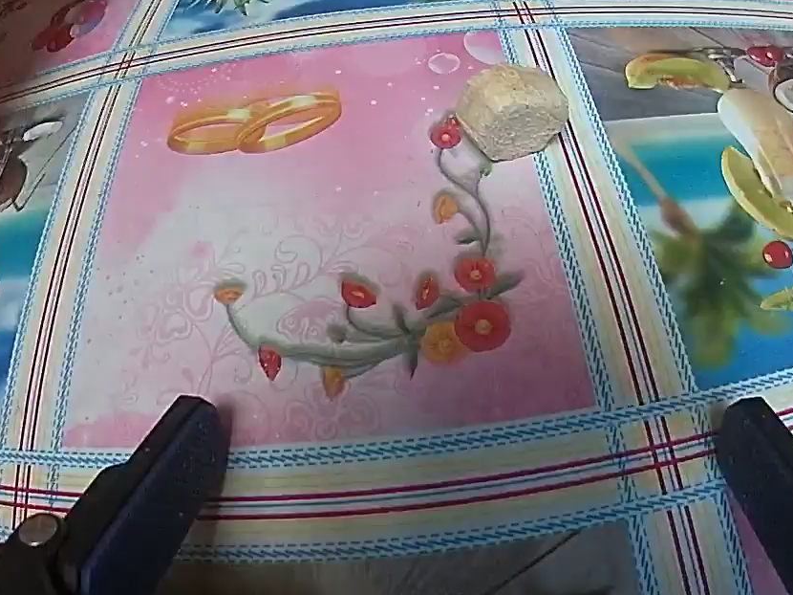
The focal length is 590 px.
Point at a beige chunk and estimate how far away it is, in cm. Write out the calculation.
Pixel: (513, 109)
Edge pixels: (471, 139), (552, 79)
Apparent span = √((552 − 471)² + (139 − 79)²) = 101 px
Physical span ≈ 2.5 cm
Depth = focal length × physical span ÷ apparent span = 590 × 2.5 ÷ 101 = 14.6 cm
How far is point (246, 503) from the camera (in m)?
0.102
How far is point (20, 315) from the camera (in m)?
0.125
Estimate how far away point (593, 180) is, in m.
0.152
